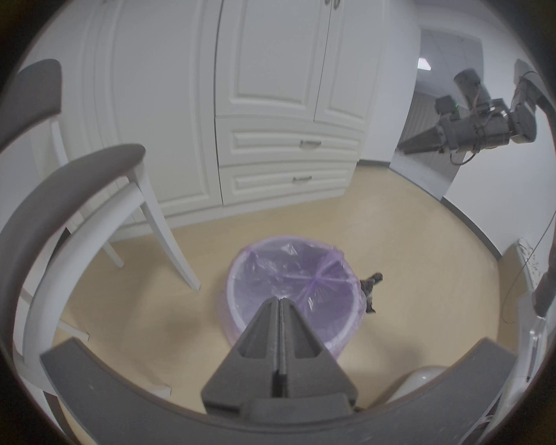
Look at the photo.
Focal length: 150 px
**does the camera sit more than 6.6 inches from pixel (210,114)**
yes

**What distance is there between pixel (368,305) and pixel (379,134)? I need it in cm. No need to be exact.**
It's about 201 centimeters.

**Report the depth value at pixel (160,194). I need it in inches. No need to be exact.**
Looks like 19 inches.

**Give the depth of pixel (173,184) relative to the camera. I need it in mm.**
I'd estimate 492 millimeters.

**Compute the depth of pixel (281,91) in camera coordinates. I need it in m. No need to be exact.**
Roughly 0.43 meters from the viewpoint.

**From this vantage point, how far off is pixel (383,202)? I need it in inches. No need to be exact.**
40 inches from the camera.

